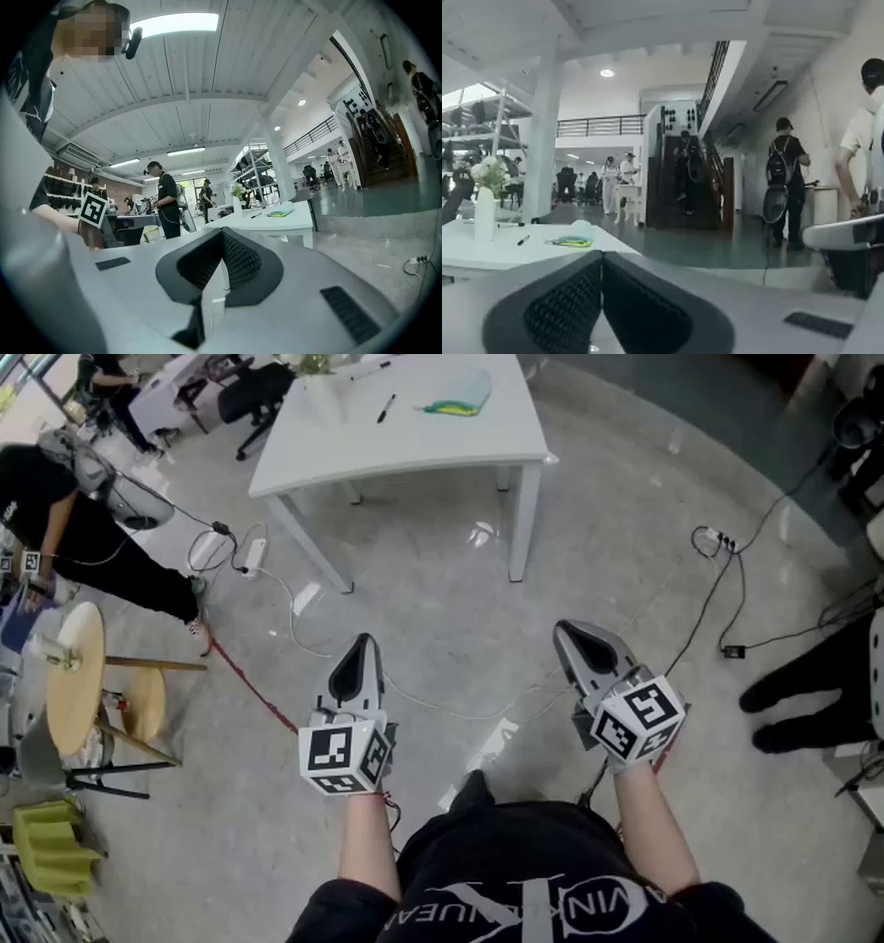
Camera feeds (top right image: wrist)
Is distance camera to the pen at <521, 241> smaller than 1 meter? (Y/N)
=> Y.
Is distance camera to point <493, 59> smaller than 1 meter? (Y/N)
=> N.
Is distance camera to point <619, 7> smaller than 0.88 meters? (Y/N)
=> N.
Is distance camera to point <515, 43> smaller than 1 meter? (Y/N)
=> N.
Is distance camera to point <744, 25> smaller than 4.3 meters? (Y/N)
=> Y.
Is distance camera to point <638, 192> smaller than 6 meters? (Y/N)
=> Y.
